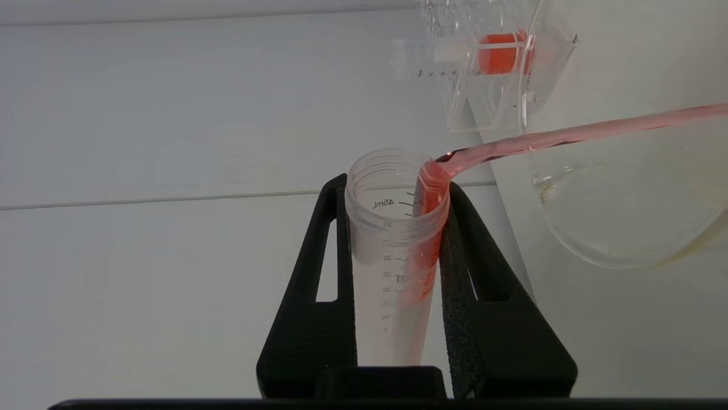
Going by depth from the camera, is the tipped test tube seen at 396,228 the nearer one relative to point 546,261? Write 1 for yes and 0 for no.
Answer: 1
